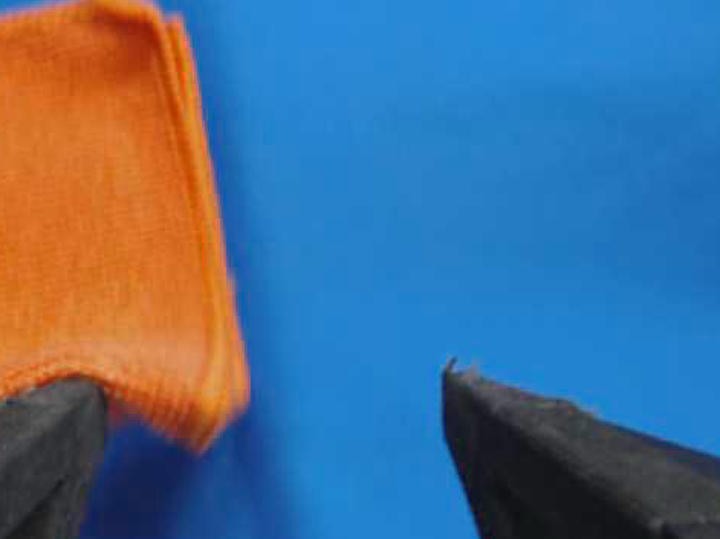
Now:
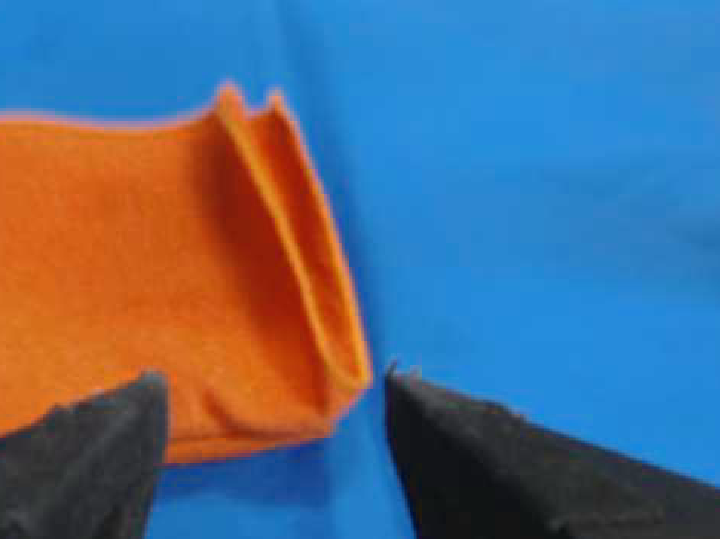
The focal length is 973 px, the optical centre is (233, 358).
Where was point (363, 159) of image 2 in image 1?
[270, 108]
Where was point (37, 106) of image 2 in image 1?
out of view
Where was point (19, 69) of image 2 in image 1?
out of view
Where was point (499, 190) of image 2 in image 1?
[496, 157]
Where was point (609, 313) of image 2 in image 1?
[672, 384]
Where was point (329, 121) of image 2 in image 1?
[213, 36]
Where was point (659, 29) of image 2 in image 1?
out of view
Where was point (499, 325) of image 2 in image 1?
hidden
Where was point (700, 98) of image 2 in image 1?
out of view
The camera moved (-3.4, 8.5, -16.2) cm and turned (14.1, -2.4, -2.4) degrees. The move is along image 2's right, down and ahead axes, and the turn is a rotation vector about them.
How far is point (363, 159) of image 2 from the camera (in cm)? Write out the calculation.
In image 1: (270, 108)
Lens distortion: small
With the camera's turn undone = (270, 108) rotated by (-14.1, 2.4, 2.4) degrees = (315, 355)
Disparity in y = 355 - 159 = 196 px
Pixels from centre = 355 - 358 = -3 px
Depth = (focal length * move down - pixels from centre * move ahead) / disparity = (973 * 8.5 - (-3) * (-16.2)) / 196 = (8270.5 - 48.6) / 196 = 8221.9 / 196 = 41.9 cm
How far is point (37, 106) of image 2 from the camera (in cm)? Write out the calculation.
In image 1: out of view, so can't triangulate
Depth by eye ≈ 42.9 cm
